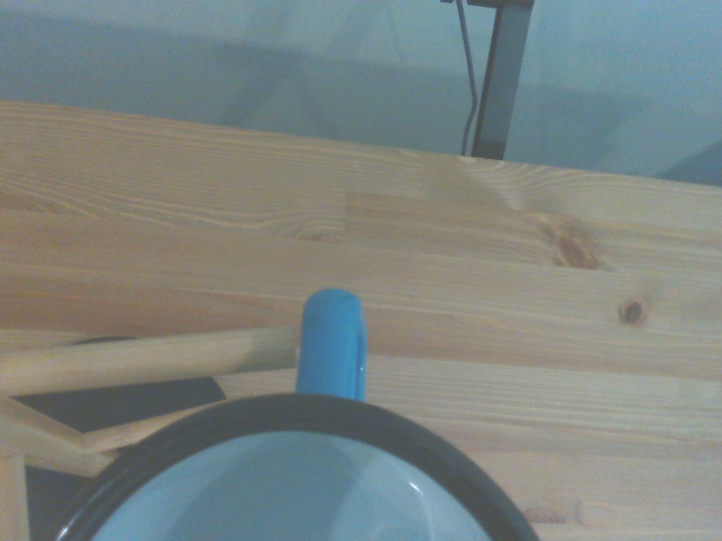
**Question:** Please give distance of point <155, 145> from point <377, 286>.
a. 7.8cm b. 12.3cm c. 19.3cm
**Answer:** c. 19.3cm

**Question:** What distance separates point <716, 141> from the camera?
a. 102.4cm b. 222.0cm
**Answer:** a. 102.4cm

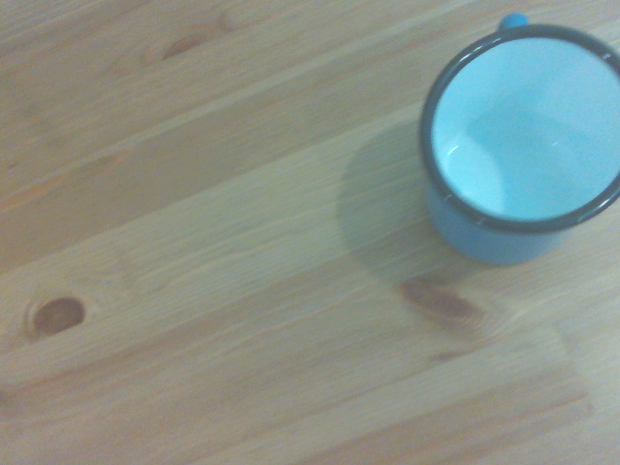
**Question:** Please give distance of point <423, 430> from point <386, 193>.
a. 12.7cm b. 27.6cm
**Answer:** a. 12.7cm

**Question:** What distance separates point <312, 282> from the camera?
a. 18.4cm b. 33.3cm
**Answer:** b. 33.3cm

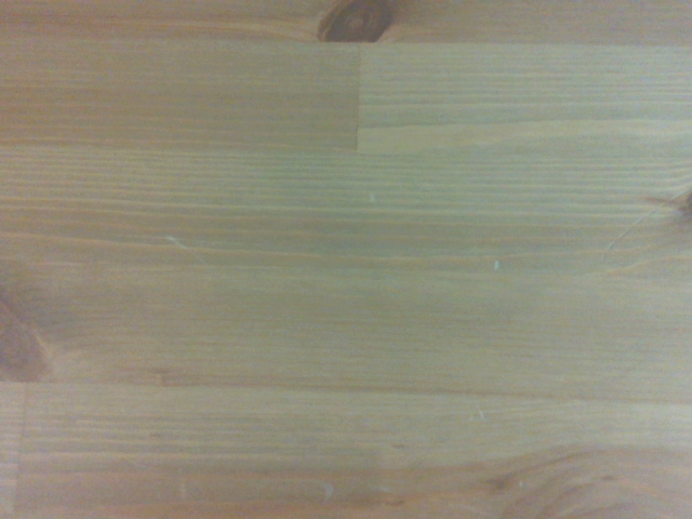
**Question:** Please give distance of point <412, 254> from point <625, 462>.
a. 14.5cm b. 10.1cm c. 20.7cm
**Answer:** b. 10.1cm

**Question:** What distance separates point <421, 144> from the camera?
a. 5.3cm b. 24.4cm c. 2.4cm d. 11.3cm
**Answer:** b. 24.4cm

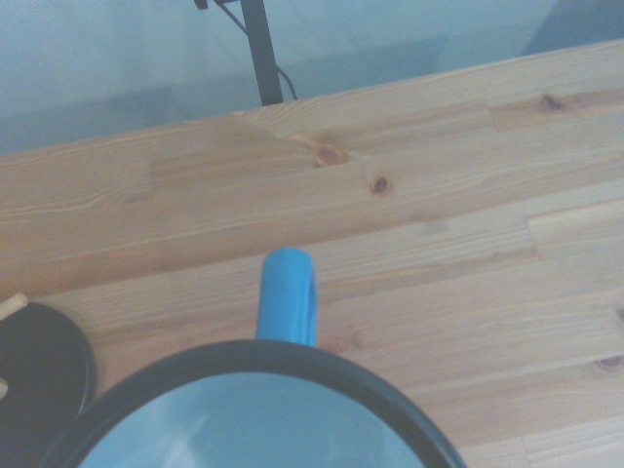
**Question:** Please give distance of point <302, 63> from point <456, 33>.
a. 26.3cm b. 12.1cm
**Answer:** a. 26.3cm

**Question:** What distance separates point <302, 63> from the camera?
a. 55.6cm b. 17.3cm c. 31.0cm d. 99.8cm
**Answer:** d. 99.8cm

